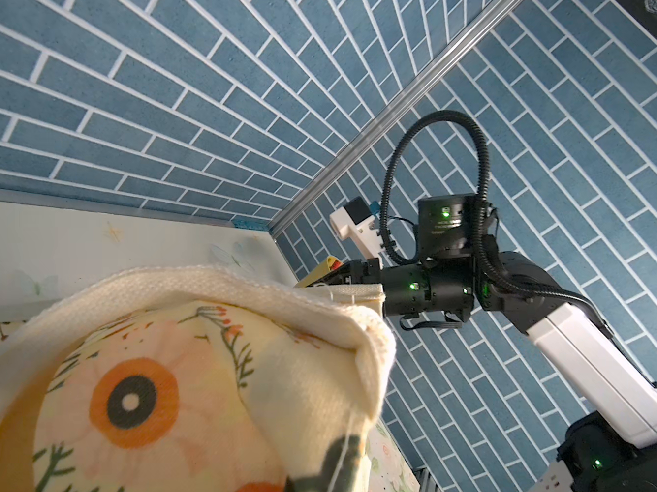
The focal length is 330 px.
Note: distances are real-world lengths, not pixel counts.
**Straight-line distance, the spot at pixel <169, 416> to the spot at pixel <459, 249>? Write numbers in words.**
thirty-three centimetres

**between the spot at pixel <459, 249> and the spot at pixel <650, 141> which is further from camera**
the spot at pixel <650, 141>

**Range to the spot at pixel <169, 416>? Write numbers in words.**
eight centimetres

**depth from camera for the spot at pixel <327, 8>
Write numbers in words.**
forty-nine centimetres

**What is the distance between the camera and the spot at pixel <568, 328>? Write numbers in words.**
thirty-four centimetres

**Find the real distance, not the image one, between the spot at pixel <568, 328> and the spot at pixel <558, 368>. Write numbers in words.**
five centimetres

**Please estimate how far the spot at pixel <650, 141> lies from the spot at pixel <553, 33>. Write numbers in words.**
twenty-seven centimetres

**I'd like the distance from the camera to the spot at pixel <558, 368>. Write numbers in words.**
thirty-six centimetres

